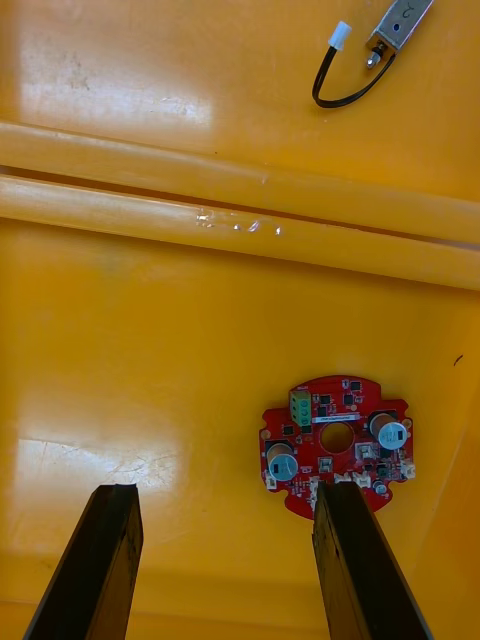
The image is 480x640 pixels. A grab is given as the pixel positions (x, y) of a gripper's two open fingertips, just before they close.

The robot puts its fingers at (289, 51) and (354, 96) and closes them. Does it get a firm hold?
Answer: Yes

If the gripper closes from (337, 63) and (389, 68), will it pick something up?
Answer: No

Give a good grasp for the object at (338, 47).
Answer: [[285, 81], [356, 76]]

